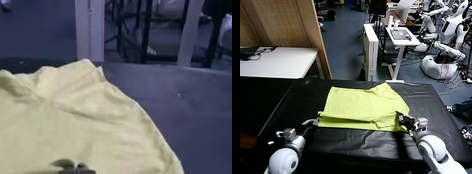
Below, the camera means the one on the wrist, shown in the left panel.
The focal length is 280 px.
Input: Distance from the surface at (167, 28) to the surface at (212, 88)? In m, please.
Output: It's about 2.904 m.
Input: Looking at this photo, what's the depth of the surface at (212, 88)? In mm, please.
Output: Approximately 472 mm.
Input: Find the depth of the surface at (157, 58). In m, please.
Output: I'd say 2.397 m.
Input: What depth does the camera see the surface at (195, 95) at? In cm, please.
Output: The camera is 45.1 cm from the surface at (195, 95).
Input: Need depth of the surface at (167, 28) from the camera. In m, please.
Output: I'd estimate 3.279 m.
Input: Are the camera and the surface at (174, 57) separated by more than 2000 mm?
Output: yes
